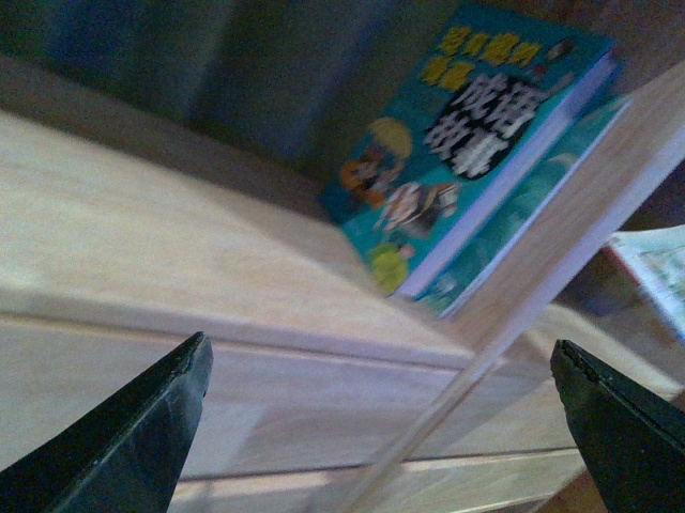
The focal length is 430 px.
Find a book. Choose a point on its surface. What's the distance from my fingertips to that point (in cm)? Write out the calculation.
Where the fingertips would meet: at (379, 352), depth: about 10.2 cm
Book: at (505, 79), depth: about 30.7 cm
Ahead = object depth - fingertip depth = 30.7 - 10.2 = 20.5 cm
Right of the fingertips: about 10.9 cm
Down from the fingertips: about -15.4 cm
Total distance = sqrt(ahead^2 + right^2 + down^2) = sqrt(20.5^2 + 10.9^2 + (-15.4)^2) = 27.9 cm
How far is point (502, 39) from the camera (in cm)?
31.9
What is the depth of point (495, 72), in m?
0.32
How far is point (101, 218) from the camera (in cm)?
25.7
